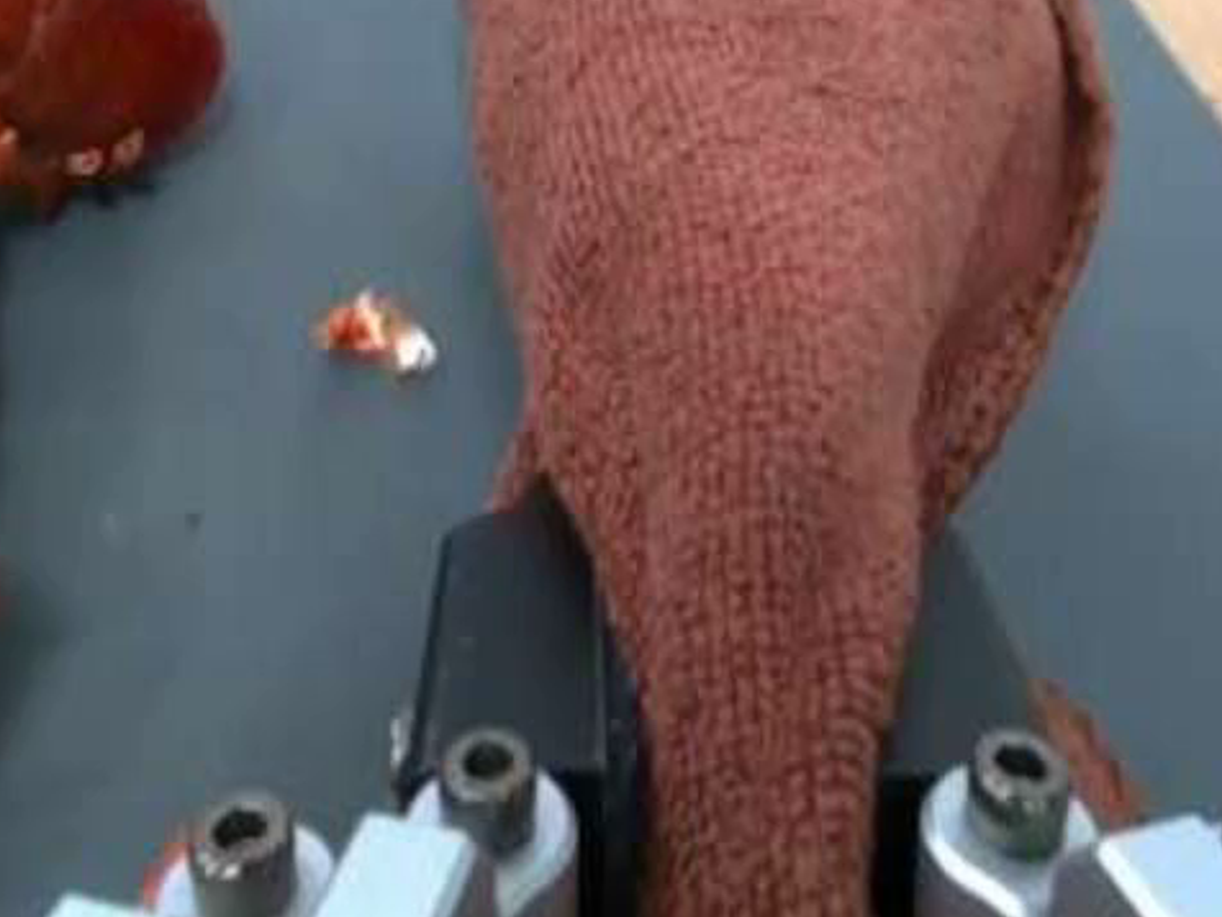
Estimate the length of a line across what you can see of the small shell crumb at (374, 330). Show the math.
Physical span ~ 1.6 cm
Endpoints: (327, 314), (438, 352)
Span in pixels = sqrt((438 - 327)**2 + (352 - 314)**2) = 117 px
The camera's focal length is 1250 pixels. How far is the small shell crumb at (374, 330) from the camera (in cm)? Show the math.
Distance from the camera = focal length * physical span / span in pixels = 1250 * 1.6 / 117 = 17.1 cm
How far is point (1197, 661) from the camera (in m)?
0.175
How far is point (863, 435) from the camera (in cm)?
10.5
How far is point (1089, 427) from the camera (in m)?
0.193
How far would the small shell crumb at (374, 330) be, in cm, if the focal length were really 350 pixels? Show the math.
Distance from the camera = focal length * physical span / span in pixels = 350 * 1.6 / 117 = 4.8 cm
